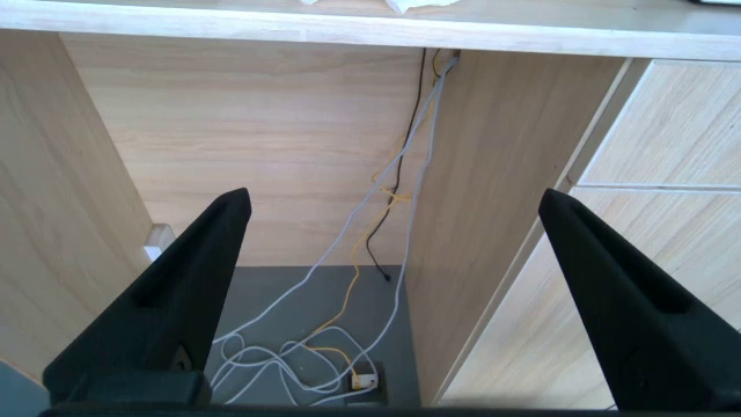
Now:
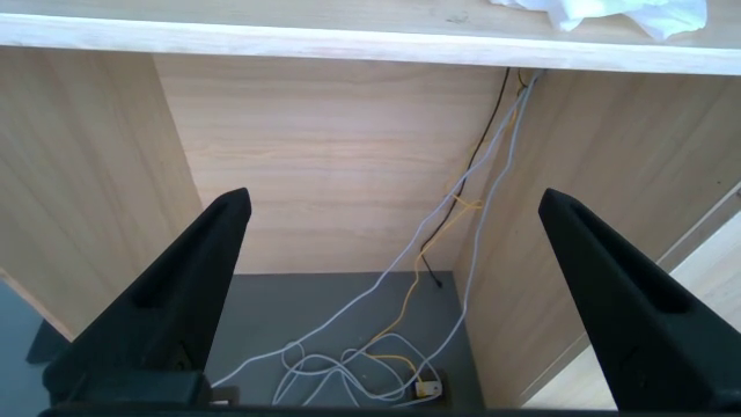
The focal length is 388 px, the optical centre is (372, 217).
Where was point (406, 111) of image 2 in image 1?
[330, 103]
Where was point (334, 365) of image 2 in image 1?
[271, 357]
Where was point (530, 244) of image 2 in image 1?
[447, 236]
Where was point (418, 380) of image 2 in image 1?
[353, 372]
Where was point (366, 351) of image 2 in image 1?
[306, 343]
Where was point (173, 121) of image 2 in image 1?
[97, 111]
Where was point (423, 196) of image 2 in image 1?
[360, 189]
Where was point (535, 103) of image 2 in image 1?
[449, 94]
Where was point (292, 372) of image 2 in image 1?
[229, 363]
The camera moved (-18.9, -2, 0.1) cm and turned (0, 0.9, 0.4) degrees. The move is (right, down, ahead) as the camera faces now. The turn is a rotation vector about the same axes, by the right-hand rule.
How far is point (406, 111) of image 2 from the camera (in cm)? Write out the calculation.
Same point in image 1: (330, 103)
Lens distortion: small
With the camera's turn undone = (330, 103) rotated by (0, -0.9, -0.4) degrees = (323, 103)
Shift in x = 323 − 406 = -83 px
Pixels from centre = 323 − 372 = -49 px
Depth = (focal length × move right − pixels from centre × move ahead) / shift = (388 × (-18.9) − (-49) × 0.1) / (-83) = (-7333.2 − (-4.9)) / (-83) = -7328.3 / (-83) = 88.3 cm
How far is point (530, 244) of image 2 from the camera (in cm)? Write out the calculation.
Same point in image 1: (447, 236)
Lens distortion: small
With the camera's turn undone = (447, 236) rotated by (0, -0.9, -0.4) degrees = (441, 235)
Shift in x = 441 − 530 = -89 px
Pixels from centre = 441 − 372 = 69 px
Depth = (focal length × move right − pixels from centre × move ahead) / shift = (388 × (-18.9) − 69 × 0.1) / (-89) = (-7333.2 − 6.9) / (-89) = -7340.1 / (-89) = 82.5 cm
